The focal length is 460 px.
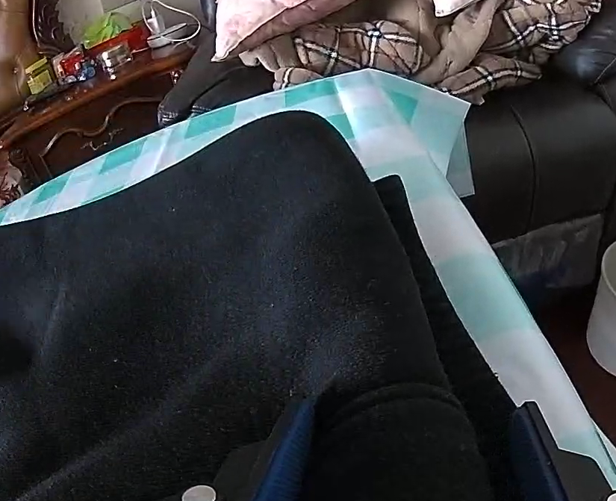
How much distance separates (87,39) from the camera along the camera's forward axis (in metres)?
1.223

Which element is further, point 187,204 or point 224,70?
point 224,70

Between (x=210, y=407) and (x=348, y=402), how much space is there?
0.054 metres

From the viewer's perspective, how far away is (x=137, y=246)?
0.729 feet

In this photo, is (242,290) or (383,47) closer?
(242,290)

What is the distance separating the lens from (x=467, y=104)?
1.646 ft

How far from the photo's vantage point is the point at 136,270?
0.210 meters

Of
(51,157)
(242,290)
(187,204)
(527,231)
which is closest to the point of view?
(242,290)

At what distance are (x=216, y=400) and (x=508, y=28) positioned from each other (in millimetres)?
720

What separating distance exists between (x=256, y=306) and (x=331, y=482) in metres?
0.080

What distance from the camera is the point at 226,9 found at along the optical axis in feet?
2.070

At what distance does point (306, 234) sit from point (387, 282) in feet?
0.134

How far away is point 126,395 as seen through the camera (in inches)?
6.34

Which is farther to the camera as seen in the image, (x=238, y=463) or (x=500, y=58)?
(x=500, y=58)

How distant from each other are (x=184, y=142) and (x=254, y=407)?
390 millimetres

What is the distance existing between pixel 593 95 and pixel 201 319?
0.768 meters

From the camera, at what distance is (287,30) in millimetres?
628

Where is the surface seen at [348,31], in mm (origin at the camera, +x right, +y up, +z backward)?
(46, 342, -663)

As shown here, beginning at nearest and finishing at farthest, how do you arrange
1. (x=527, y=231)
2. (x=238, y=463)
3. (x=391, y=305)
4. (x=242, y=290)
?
1. (x=238, y=463)
2. (x=391, y=305)
3. (x=242, y=290)
4. (x=527, y=231)

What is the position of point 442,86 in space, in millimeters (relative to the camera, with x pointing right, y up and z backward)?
(197, 260, -667)

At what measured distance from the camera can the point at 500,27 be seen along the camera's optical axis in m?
0.632

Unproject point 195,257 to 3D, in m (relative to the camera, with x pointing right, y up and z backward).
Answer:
(-0.051, -0.002, -0.204)

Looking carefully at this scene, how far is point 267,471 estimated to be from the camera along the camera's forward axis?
86mm
